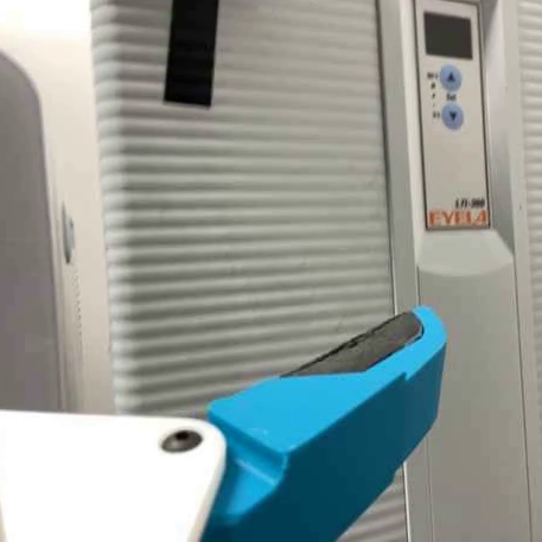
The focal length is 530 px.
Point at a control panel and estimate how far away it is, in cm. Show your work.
Pixel: (453, 169)
Endpoints: (446, 0), (457, 228)
Size in the image = √((457 − 446)² + (228 − 0)²) = 228 px
Actual size ≈ 8.8 cm
Distance = focal length × actual size / size in the image = 530 × 8.8 / 228 = 20.5 cm
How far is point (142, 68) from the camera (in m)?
0.174
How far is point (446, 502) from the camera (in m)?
0.201
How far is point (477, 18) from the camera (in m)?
0.210
